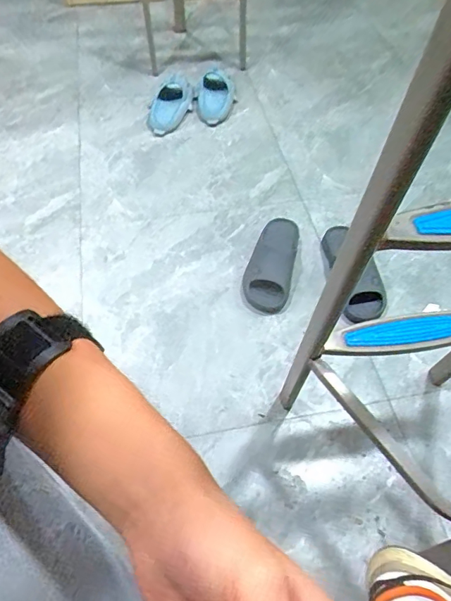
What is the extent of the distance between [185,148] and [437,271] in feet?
2.625

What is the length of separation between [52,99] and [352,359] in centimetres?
127.0

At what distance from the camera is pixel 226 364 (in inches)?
37.03

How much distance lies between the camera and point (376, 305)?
100.9cm

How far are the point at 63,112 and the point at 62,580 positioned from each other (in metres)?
1.462

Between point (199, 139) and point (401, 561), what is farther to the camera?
point (199, 139)

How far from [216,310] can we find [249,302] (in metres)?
0.075

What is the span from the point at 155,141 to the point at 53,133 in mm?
313

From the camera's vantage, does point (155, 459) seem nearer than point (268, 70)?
Yes

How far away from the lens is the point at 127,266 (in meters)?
1.078

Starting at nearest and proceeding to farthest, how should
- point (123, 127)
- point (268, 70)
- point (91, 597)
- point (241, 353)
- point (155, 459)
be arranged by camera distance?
point (155, 459) → point (91, 597) → point (241, 353) → point (123, 127) → point (268, 70)

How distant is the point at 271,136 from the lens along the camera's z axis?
139.2 cm

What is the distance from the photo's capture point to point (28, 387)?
0.238 metres

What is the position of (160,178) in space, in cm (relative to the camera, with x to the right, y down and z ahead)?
(-18.5, -34.7, 129.3)

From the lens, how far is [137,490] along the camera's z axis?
0.701 ft

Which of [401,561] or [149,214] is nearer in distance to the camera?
[401,561]

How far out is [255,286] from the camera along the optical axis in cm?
102.5

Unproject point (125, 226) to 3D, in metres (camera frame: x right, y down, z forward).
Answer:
(-0.256, -0.188, 1.161)

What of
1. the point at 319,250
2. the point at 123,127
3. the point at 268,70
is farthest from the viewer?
the point at 268,70

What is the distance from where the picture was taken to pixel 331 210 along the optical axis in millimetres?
1158

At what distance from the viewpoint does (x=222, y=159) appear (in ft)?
4.383

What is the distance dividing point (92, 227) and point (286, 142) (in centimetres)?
63.9

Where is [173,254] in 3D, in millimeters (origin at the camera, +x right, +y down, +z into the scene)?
(-129, -113, 1116)
